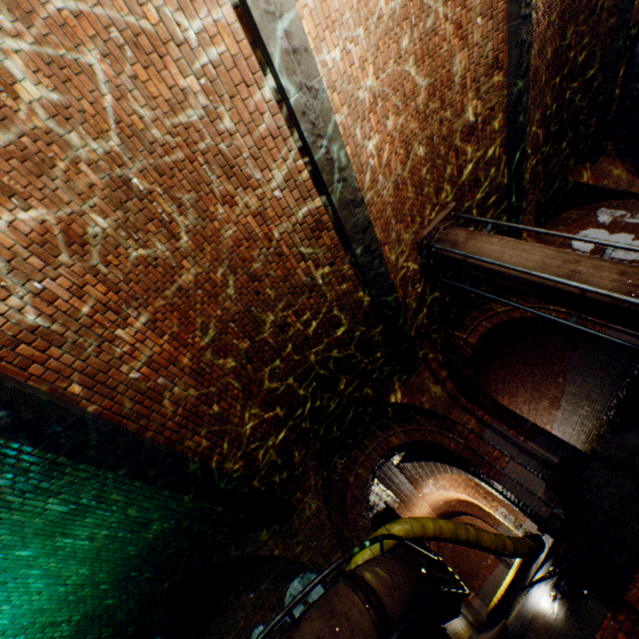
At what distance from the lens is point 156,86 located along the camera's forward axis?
3.44 meters

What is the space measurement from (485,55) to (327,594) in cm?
962

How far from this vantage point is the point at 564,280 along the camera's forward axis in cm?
545

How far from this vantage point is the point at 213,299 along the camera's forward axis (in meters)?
4.91

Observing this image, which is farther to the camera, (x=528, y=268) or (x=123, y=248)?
(x=528, y=268)

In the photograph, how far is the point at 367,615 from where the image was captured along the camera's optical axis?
434cm

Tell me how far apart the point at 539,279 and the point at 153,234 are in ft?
21.4

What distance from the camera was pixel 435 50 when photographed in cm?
558

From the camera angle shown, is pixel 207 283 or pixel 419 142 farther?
pixel 419 142

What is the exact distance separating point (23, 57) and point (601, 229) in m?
14.4

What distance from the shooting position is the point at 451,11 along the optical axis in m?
5.39

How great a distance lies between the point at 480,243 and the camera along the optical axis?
684 centimetres

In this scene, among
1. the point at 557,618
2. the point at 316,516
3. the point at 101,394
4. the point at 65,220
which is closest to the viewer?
the point at 65,220

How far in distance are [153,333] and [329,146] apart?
3.64m

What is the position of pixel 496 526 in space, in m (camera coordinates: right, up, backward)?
(10.42, -12.18, -18.78)

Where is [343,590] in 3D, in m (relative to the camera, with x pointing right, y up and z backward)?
(0.35, -3.90, -4.60)

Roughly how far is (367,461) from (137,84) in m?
9.36

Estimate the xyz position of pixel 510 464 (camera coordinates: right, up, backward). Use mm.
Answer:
(4593, -3490, -7676)

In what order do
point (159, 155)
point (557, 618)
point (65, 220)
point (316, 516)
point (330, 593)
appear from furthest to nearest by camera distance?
point (316, 516) > point (557, 618) > point (330, 593) > point (159, 155) > point (65, 220)

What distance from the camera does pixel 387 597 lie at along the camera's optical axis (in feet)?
15.1

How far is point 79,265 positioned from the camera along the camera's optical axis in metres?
3.67

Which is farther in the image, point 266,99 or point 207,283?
point 207,283

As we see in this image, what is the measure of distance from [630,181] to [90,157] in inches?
607
